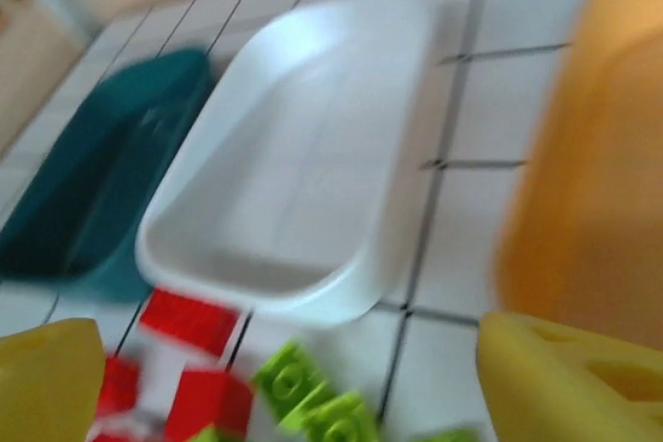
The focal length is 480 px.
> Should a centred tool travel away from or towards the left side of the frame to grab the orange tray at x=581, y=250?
away from
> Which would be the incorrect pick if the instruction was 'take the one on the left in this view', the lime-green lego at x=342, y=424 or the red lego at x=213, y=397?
the lime-green lego
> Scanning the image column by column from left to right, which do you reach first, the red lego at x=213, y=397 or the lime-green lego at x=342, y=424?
the red lego
